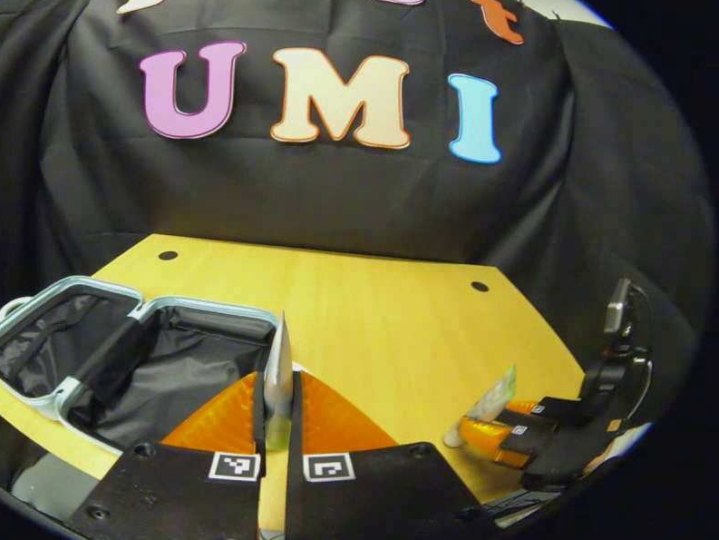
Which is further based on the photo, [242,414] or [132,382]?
[132,382]

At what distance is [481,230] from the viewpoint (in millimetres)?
851

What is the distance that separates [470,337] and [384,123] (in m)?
0.586

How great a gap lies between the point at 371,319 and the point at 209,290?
0.345 m

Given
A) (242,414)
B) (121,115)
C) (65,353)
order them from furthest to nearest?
(121,115) > (65,353) > (242,414)

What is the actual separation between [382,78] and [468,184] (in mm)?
396

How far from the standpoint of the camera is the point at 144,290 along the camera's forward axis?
49.1cm

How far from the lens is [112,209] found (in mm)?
611

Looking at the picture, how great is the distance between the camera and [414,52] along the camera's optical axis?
0.535 metres

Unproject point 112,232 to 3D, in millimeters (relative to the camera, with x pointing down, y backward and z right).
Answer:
(-126, -649, -750)

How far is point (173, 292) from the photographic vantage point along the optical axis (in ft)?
1.684

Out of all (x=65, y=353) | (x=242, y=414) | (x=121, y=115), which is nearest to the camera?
(x=242, y=414)

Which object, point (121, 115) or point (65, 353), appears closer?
point (65, 353)

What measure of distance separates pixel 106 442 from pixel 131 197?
0.746 meters

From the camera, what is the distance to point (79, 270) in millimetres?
658

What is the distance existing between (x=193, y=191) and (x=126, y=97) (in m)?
0.382

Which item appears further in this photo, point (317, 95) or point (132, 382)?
point (317, 95)

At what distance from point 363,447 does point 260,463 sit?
0.107 feet

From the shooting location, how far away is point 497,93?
0.628m

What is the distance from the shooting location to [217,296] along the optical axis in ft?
1.774

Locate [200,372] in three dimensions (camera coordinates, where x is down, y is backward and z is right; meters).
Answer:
(0.169, -0.338, -0.211)

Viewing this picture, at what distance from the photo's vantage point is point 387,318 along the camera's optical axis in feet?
1.952

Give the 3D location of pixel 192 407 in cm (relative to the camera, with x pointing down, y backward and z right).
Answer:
(20.6, -28.4, -19.6)
